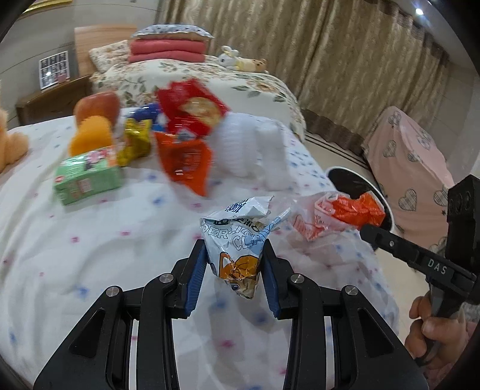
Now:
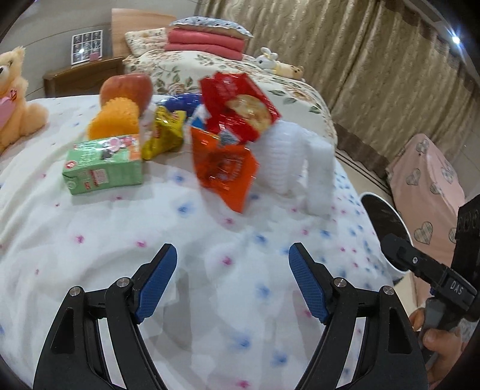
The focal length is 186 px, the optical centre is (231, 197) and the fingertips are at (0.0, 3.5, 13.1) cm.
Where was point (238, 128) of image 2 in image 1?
[193, 126]
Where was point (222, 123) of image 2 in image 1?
[179, 125]
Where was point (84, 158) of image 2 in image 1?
[70, 172]
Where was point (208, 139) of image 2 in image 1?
[167, 139]
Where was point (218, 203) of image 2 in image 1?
[186, 192]
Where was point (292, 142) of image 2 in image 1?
[242, 130]
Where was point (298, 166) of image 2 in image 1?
[252, 150]
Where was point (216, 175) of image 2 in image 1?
[180, 168]
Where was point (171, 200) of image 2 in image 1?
[147, 196]
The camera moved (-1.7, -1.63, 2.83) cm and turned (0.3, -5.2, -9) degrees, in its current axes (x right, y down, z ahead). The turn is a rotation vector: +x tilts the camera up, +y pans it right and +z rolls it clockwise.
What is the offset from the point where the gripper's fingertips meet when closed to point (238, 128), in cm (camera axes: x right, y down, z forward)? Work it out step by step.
Match in image 1: (193, 126)
Lens distortion: too large to triangulate
Depth by eye ≈ 15.0 cm
Right of the camera ≈ 0.6 cm
Down from the camera ≈ -5.9 cm
From the fingertips = (right, down, depth) − fingertips = (0.6, -5.9, 15.0) − (0.0, 3.5, 13.1) = (0.6, -9.4, 1.9) cm
Between the fingers? no
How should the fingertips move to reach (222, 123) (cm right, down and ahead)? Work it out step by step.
Match in image 1: (179, 125)
Lens distortion: too large to triangulate
Depth by eye ≈ 14.8 cm
Right of the camera ≈ -0.7 cm
Down from the camera ≈ -6.2 cm
From the fingertips = (right, down, depth) − fingertips = (-0.7, -6.2, 14.8) − (0.0, 3.5, 13.1) = (-0.7, -9.7, 1.7) cm
Between the fingers? no
